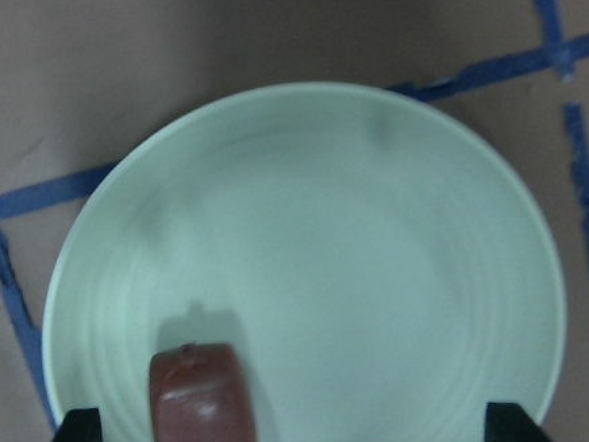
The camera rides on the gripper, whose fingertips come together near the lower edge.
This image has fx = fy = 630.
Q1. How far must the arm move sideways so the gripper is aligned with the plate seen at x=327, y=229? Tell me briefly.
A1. That's 22 mm to the right.

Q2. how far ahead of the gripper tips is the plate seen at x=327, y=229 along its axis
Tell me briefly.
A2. About 95 mm.

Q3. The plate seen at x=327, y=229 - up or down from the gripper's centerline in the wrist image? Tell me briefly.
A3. In the picture, up.

